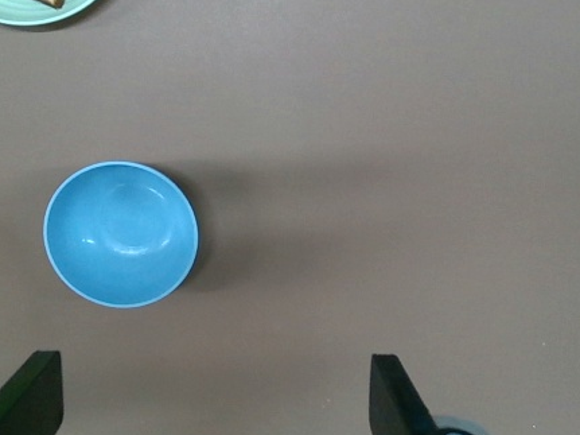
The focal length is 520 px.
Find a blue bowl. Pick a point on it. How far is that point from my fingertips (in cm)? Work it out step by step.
Where the fingertips would meet: at (219, 364), depth ≈ 16.4 cm
Blue bowl: at (120, 225), depth ≈ 49.7 cm
Forward = object depth − fingertip depth = 49.7 − 16.4 = 33.3 cm
Right of the fingertips ≈ -11.5 cm
Down from the fingertips ≈ -0.7 cm
Distance = √(forward² + right² + down²) = √(33.3² + (-11.5)² + (-0.7)²) = 35.2 cm
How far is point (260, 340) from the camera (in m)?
0.54
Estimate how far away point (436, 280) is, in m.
0.53
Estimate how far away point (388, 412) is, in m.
0.13
